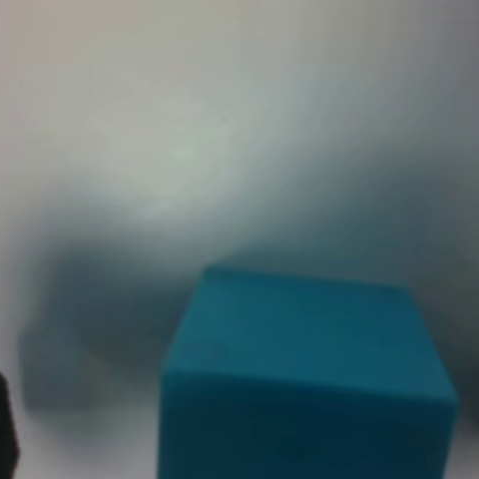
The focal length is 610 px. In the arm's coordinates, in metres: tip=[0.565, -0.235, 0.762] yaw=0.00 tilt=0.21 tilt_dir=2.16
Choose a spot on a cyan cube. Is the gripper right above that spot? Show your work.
Cyan cube: pixel (302, 359)
Spot straight below the gripper: (247, 391)
Gap right in the image ≈ 0.010 m
Gap up in the image ≈ 0.017 m
Image right, in the arm's axes = (cos(yaw), sin(yaw)) = (cos(0.00), sin(0.00)) = (1.000, 0.000)
Image up, in the arm's axes = (-sin(yaw), cos(yaw)) = (0.000, 1.000)
Move = gap right · image right + gap up · image up = 0.010 · (1.000, 0.000) + 0.017 · (0.000, 1.000) = (0.010, 0.017) m
Target = tip + move = (0.565, -0.235) + (0.010, 0.017) = (0.575, -0.218) m
Distance to move = √(0.010² + 0.017²) = 0.01972 m
Lined up (within 0.02 m)? 0.01972 < 0.02, so yes
